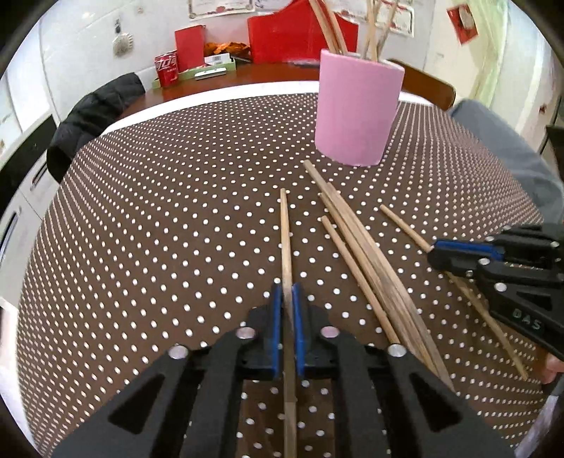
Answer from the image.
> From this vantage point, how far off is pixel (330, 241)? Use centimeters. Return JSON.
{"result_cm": 14.6}
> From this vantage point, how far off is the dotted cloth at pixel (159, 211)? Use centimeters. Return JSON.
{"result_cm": 16.0}
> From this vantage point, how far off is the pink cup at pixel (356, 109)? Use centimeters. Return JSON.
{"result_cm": 15.5}
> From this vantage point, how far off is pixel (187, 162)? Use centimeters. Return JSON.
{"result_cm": 19.9}
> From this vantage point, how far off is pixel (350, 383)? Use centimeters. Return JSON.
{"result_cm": 5.1}
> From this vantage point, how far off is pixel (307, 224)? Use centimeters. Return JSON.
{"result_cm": 15.4}
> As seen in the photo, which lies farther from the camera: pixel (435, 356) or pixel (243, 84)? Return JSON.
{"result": "pixel (243, 84)"}
